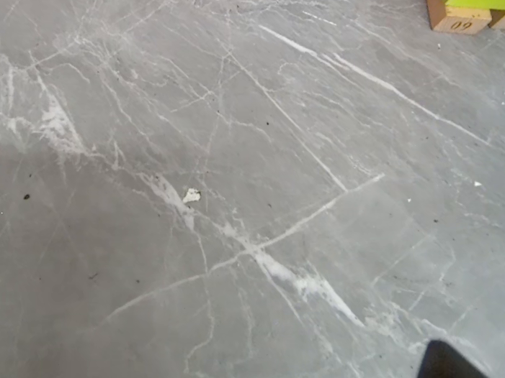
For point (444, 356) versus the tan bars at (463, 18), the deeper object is the tan bars at (463, 18).
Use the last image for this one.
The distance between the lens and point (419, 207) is 24.1 centimeters.
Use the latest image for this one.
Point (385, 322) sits 22.5 centimeters from the camera.
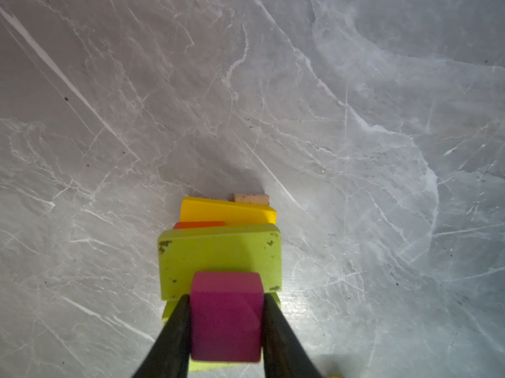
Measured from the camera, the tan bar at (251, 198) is 15.1 centimeters away.
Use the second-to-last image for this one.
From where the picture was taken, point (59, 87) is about 21.4 centimeters away.
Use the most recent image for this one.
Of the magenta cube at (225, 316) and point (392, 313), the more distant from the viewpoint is point (392, 313).
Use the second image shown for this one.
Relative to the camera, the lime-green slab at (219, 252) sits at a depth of 10.4 centimeters.
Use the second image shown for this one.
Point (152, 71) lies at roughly 14.2 centimeters from the camera.
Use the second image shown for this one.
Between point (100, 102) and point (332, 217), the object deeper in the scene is point (332, 217).
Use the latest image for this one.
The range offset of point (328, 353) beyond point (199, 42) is 4.3 centimeters.
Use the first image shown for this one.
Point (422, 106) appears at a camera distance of 25.5 centimeters.
